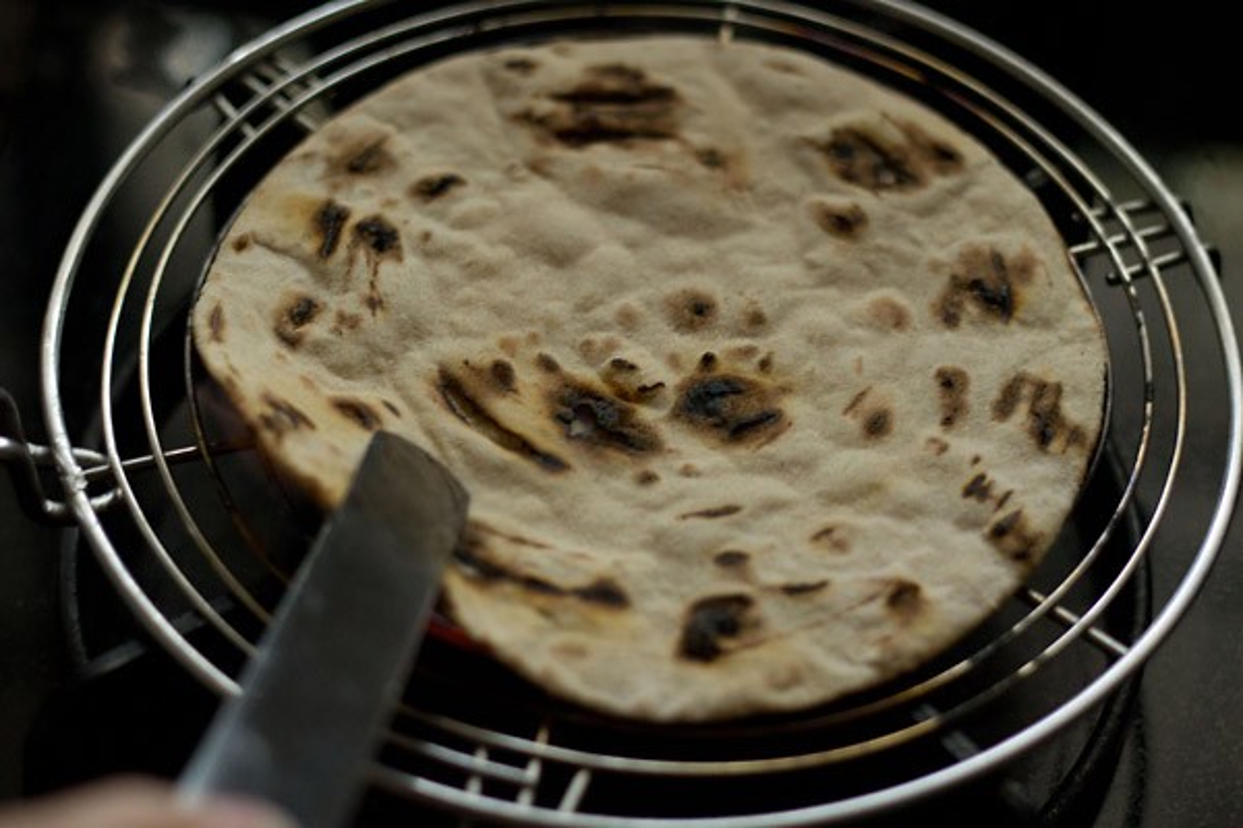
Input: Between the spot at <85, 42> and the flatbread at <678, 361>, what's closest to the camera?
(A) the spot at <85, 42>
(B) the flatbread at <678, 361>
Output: B
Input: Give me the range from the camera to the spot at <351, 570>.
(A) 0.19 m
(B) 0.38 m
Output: B
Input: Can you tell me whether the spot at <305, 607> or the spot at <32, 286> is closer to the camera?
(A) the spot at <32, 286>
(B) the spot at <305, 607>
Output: B
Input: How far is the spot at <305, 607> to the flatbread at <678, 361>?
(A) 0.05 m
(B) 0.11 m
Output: B
